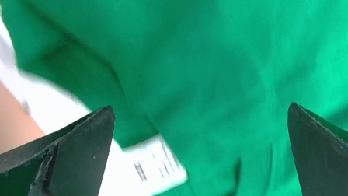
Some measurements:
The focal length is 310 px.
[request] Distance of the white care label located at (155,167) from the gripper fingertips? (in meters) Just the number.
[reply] 0.06
